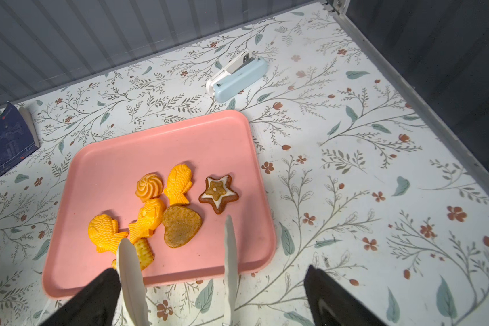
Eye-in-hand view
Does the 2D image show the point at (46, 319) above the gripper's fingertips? No.
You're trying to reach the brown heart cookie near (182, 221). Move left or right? Left for the brown heart cookie near (182, 221).
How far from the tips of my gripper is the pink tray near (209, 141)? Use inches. Distance is 8.9 inches.
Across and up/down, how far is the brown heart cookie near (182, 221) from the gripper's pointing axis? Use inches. Shift 1.7 inches left and 2.9 inches down.
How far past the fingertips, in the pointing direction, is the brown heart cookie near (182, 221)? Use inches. Approx. 5.0 inches.
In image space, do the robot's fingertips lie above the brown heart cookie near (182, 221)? No.
